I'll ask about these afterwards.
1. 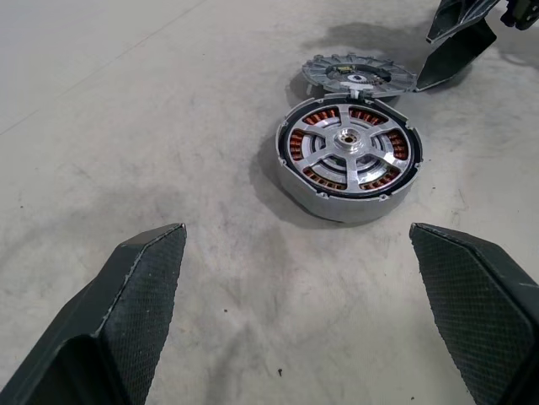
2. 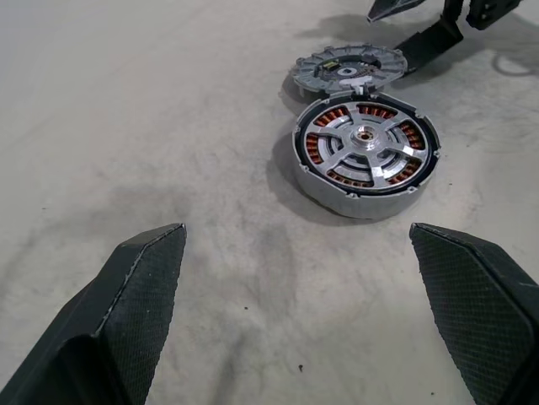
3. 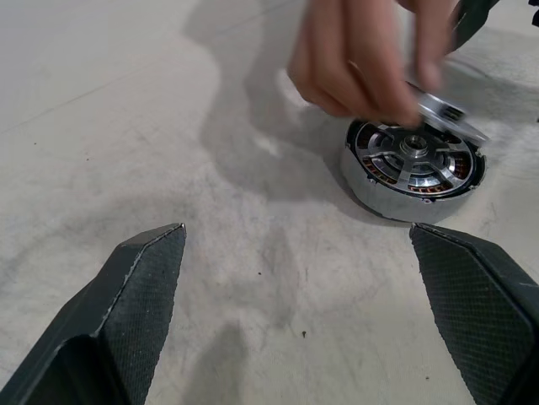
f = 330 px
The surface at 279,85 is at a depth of 30.1 cm.
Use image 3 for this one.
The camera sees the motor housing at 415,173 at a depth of 19.8 cm.
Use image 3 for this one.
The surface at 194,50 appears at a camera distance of 33.7 cm.
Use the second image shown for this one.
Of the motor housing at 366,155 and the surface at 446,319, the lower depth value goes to the surface at 446,319.
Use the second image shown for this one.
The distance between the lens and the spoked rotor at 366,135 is 20.7 cm.
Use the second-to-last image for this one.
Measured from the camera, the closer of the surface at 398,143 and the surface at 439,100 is the surface at 398,143.
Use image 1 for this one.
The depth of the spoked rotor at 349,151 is 20.3 cm.
